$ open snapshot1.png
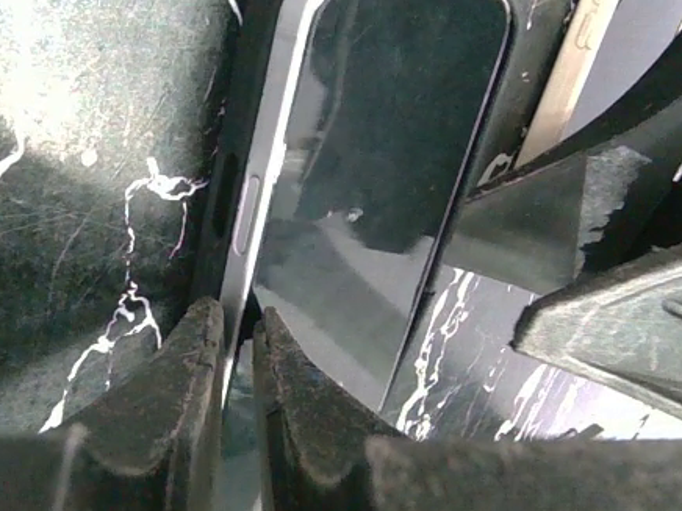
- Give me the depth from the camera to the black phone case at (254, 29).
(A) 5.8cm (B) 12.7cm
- B
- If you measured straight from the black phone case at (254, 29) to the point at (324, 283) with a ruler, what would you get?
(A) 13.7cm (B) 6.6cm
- B
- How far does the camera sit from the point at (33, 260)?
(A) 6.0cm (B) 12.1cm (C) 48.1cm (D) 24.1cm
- B
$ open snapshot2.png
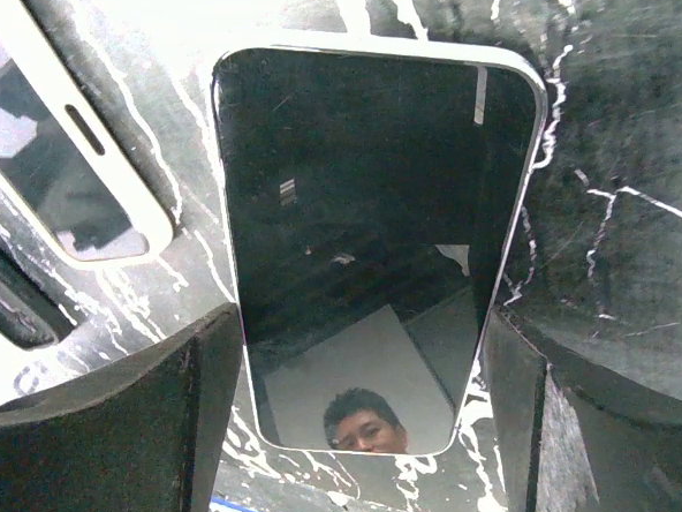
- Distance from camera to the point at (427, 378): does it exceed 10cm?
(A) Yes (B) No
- A
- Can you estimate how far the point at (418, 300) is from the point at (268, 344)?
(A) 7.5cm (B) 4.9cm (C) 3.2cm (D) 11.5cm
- B
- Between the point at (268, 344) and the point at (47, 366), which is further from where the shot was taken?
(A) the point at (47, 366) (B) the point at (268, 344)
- A
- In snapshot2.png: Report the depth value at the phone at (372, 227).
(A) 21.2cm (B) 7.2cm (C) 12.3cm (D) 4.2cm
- C
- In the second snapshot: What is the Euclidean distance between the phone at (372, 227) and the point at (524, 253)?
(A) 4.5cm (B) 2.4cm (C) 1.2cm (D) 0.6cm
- A
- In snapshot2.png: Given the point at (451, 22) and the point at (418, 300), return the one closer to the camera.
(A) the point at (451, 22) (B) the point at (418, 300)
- A
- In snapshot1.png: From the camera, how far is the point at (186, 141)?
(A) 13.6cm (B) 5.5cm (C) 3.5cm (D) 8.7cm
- A
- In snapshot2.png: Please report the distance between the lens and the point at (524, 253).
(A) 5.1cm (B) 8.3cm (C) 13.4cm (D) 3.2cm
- C
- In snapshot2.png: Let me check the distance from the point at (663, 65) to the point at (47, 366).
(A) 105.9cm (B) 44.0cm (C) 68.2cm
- B
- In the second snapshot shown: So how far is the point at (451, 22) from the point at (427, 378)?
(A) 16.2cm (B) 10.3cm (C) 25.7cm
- B
